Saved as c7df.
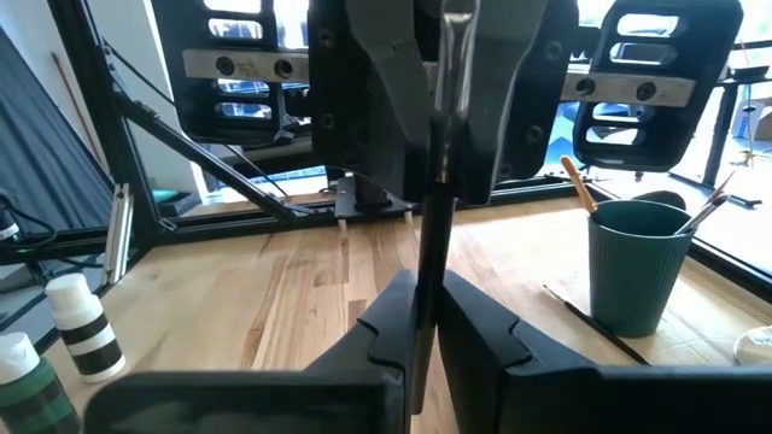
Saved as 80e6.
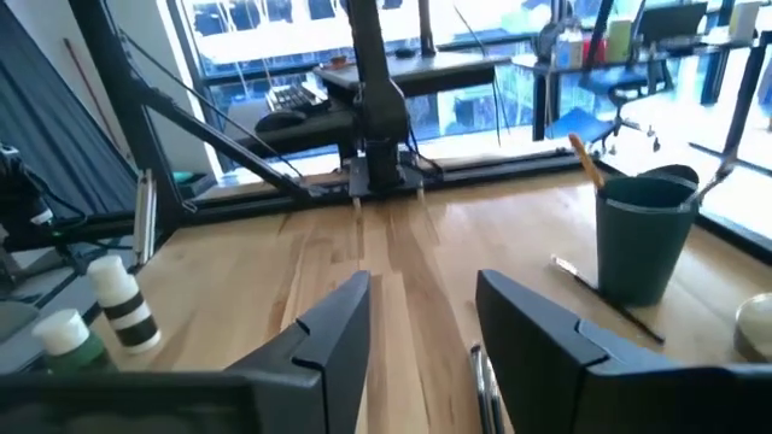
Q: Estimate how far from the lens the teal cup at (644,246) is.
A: Depth: 331 millimetres.
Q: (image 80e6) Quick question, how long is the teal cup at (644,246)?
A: 122 millimetres or so.
